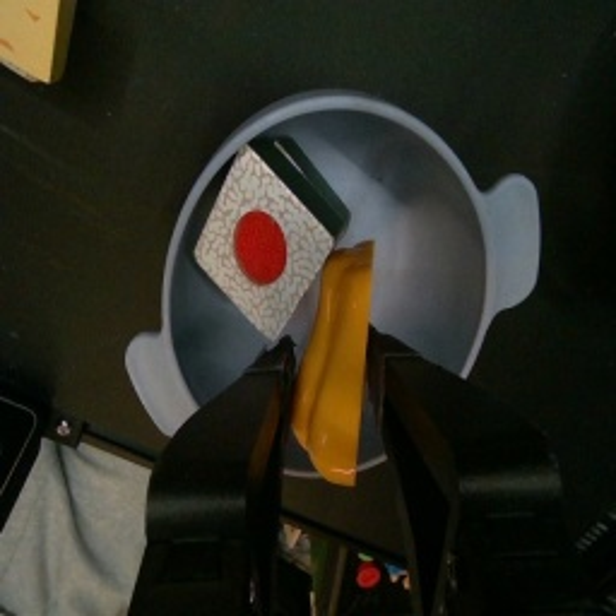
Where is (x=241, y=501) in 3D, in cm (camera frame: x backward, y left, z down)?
(-7.2, 1.3, 2.8)

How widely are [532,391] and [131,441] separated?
0.248 metres

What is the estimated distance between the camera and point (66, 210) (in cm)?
17.2

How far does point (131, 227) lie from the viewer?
0.578 feet

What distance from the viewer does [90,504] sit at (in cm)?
43.9

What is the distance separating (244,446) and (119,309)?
142mm

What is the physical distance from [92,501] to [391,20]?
47.9 cm

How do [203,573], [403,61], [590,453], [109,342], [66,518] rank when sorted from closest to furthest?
[203,573] → [403,61] → [109,342] → [590,453] → [66,518]

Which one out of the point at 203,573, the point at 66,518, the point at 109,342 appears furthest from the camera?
the point at 66,518

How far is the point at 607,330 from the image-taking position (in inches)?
8.41

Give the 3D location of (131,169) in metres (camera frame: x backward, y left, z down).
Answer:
(-0.166, 0.078, -0.046)

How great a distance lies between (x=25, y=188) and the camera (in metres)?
0.168

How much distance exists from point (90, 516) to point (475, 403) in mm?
492

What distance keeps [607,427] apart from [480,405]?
225 millimetres

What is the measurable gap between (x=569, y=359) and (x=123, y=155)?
0.827 feet

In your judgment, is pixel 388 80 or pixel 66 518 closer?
pixel 388 80

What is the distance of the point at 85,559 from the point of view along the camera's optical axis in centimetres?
45.6

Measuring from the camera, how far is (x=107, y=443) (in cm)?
23.1

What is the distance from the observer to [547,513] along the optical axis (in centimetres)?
7.0

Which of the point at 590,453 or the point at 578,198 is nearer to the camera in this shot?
the point at 578,198

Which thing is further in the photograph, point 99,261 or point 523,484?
point 99,261

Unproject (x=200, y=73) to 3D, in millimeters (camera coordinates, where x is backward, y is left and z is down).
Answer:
(-152, 43, -72)

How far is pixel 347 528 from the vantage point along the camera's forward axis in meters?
0.271
